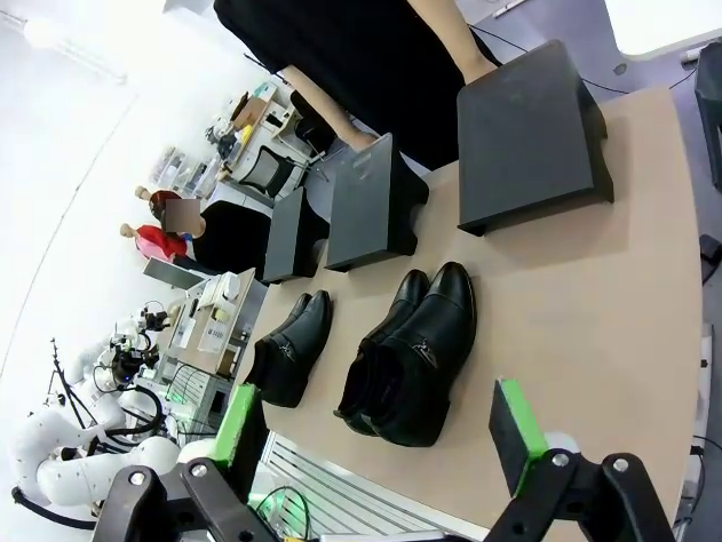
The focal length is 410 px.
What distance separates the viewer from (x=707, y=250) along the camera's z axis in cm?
100.7

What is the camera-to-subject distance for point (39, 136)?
13.313 feet

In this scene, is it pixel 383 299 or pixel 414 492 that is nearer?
pixel 414 492

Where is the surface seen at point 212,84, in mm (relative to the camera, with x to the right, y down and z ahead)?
(-1979, -2502, 4891)

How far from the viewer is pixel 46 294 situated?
4004 mm

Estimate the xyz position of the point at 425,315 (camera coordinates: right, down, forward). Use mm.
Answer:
(88, 60, 562)

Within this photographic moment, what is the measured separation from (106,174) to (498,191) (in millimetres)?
5690

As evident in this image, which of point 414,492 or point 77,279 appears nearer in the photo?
point 414,492

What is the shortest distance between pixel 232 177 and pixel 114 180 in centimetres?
193.6

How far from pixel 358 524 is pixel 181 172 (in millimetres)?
5796

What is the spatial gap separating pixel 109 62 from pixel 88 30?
57.0cm

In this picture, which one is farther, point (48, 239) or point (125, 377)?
point (48, 239)

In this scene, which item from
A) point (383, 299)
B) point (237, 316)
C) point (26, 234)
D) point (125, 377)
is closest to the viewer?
point (383, 299)

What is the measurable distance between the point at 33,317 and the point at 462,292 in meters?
5.240

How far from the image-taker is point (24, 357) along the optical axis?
11.989ft

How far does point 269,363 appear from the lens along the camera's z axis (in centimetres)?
86.3

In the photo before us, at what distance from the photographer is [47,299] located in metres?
4.004

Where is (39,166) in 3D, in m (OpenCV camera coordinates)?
(-4.150, -1.379, 4.072)

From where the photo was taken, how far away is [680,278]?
1.130ft

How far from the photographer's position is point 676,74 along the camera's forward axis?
129.1 cm

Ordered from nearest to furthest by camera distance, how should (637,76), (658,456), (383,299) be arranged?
1. (658,456)
2. (383,299)
3. (637,76)

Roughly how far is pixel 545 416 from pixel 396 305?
0.976 ft

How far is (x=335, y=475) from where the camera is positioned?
86.1 centimetres
